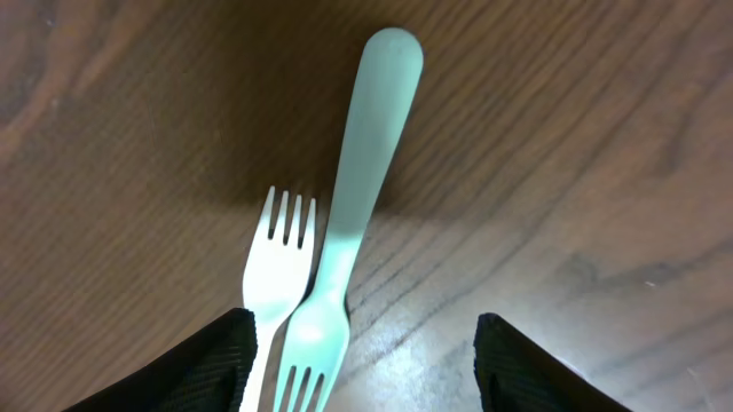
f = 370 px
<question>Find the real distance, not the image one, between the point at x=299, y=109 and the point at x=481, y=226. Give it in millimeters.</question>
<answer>Straight-line distance, the point at x=299, y=109 to the point at x=481, y=226: 85 millimeters.</answer>
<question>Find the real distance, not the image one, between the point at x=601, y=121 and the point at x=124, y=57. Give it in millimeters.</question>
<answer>Straight-line distance, the point at x=601, y=121 to the point at x=124, y=57: 187 millimeters.</answer>
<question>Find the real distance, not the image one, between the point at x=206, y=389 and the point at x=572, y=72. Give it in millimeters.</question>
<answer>Straight-line distance, the point at x=206, y=389 to the point at x=572, y=72: 152 millimeters.</answer>
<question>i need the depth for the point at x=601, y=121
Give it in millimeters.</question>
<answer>The distance from the camera to the point at x=601, y=121 is 138 millimeters.</answer>
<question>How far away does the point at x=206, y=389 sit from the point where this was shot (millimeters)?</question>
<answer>In camera coordinates, the point at x=206, y=389 has a depth of 71 millimeters.</answer>
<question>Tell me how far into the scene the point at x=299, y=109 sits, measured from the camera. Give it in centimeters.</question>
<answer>The distance between the lens and the point at x=299, y=109 is 14.5 centimeters.</answer>
